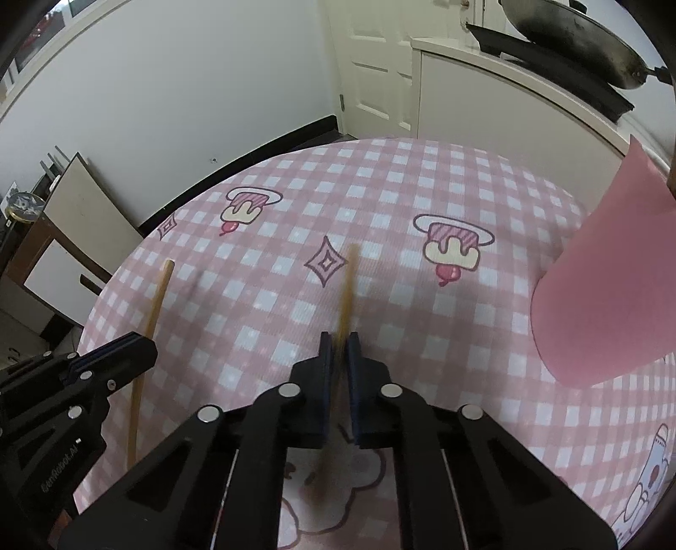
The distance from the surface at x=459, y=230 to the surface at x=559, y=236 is 0.089 m.
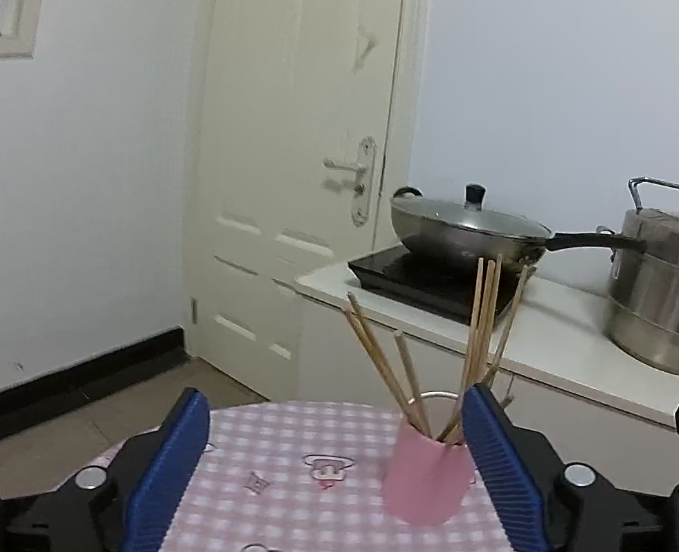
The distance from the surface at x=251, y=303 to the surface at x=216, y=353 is 0.360 m.
